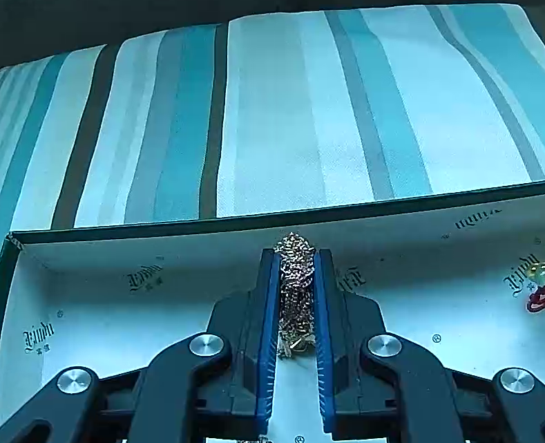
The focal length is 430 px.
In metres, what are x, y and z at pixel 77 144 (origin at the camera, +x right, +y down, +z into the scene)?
(-0.119, -0.043, 0.238)

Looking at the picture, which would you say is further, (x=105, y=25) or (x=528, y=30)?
(x=105, y=25)

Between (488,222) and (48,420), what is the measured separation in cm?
14.7

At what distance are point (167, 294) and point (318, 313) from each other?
0.278 ft

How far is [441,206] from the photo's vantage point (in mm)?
133

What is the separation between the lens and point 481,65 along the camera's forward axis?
214 millimetres

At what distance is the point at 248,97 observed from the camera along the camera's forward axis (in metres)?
0.22

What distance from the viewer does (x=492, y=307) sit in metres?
0.14

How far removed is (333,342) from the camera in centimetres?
8.6

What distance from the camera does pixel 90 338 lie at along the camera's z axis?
6.24 inches

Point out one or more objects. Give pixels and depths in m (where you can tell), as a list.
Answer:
- bunched gold-and-pink metal chain (295, 266)
- pale green bead (544, 274): 0.142 m

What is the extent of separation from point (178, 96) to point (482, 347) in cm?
20.7

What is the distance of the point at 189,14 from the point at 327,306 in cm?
50.2

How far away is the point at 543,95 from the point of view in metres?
0.20

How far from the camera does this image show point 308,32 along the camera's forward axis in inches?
9.54

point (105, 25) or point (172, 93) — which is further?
point (105, 25)

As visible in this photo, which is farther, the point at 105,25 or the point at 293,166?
the point at 105,25

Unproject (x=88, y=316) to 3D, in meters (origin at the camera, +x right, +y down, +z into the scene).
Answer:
(-0.076, 0.041, 0.163)
